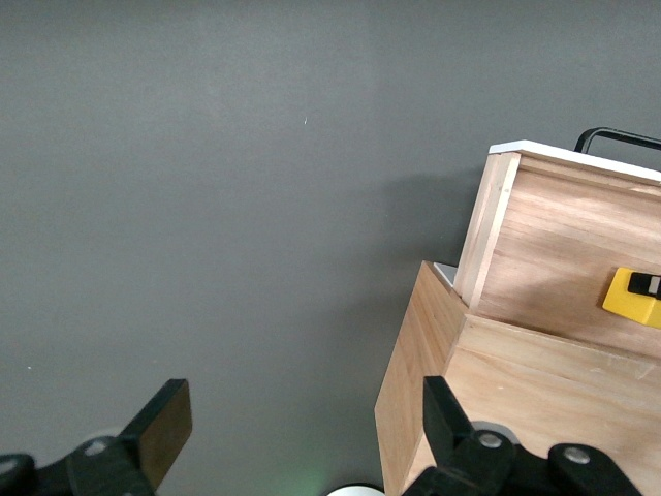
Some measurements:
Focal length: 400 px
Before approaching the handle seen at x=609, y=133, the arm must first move 0.281 metres right and 0.158 metres up.
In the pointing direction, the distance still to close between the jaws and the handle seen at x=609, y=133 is 0.240 metres.
